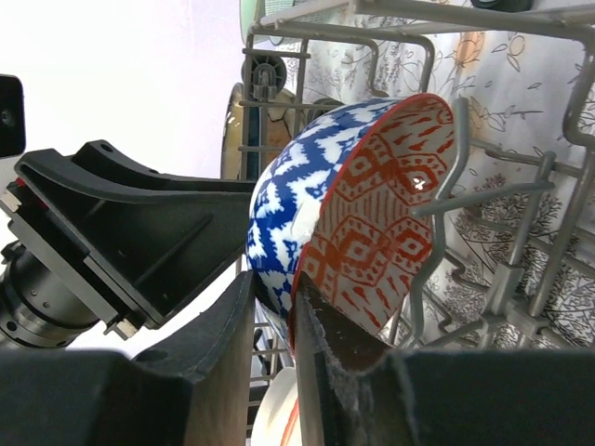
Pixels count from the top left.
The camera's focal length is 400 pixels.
Could you work out the distance between point (557, 277) and point (343, 360)? Answer in cm. Round it.

12

Measure the straight-line distance from point (472, 335) to point (520, 234). Answer in cm. Round it.

6

Determine whether point (343, 360) is positioned at a distance of less than 10 centimeters from the camera. Return a boolean.

True

Distance of point (52, 205) relative to point (477, 58)? Answer in cm. Round it.

20

Give me the depth of point (557, 277). Answer in cm. Round it.

15

Work out whether point (472, 335) or point (520, 234) is the more distant one.

point (472, 335)

Between point (52, 205) and point (219, 373), which is nearer the lens?

point (219, 373)

